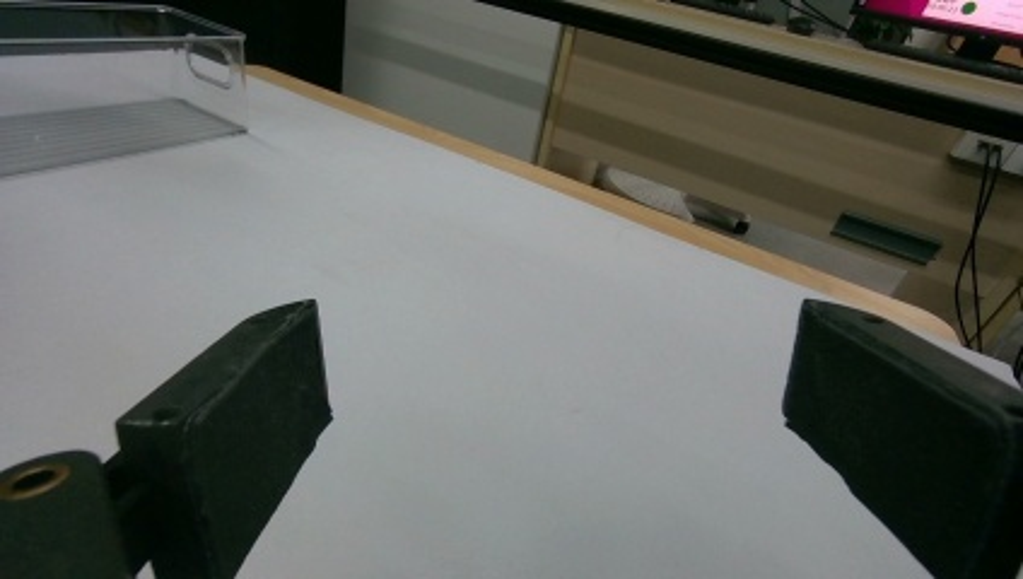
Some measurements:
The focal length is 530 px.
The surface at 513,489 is 0.0in above the table.
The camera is 6.3in above the table.
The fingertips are 3.8in off the table.
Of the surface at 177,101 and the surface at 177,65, the surface at 177,65 is higher.
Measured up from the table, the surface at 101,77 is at 2.1in.
